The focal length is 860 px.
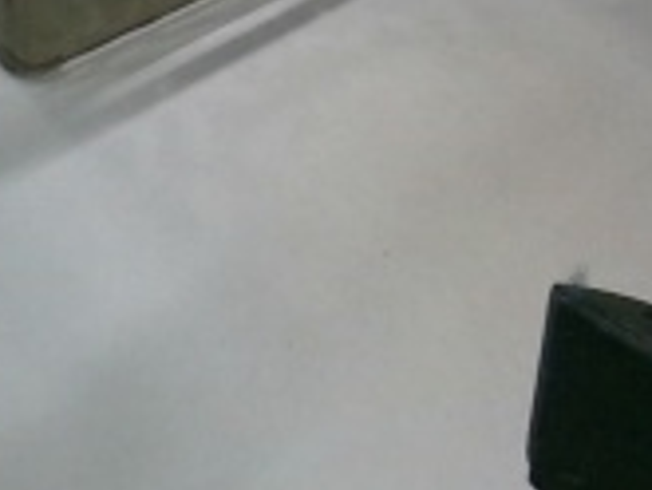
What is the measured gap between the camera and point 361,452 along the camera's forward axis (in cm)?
20.3

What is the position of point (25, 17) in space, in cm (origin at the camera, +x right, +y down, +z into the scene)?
(-7.8, -6.0, 21.5)

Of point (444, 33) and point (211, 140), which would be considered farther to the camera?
point (444, 33)

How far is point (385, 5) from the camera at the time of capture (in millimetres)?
296

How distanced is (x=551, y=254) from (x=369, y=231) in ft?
0.173

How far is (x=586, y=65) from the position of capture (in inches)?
12.13

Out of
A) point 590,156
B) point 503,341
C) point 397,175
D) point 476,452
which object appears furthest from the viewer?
point 590,156

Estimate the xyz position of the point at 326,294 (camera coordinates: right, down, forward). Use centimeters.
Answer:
(-0.1, 1.3, 22.4)

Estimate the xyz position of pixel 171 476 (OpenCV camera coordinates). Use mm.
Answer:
(-34, 51, 184)

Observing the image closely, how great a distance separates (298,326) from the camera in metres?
0.216

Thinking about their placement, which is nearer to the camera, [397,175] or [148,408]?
[148,408]

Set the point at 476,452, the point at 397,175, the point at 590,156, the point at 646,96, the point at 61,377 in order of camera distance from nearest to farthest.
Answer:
1. the point at 61,377
2. the point at 476,452
3. the point at 397,175
4. the point at 590,156
5. the point at 646,96

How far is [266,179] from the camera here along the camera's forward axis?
0.239 m

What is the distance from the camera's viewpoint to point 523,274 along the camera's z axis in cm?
24.8

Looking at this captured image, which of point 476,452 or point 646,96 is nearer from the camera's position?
point 476,452

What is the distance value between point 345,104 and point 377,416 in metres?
0.100

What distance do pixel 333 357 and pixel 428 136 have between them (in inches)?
3.32

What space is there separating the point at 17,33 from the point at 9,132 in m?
0.026

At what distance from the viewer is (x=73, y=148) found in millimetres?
224

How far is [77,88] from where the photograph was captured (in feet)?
0.775

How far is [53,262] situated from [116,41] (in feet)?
0.263

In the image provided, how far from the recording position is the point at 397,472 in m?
0.203

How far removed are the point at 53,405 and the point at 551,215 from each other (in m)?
0.154
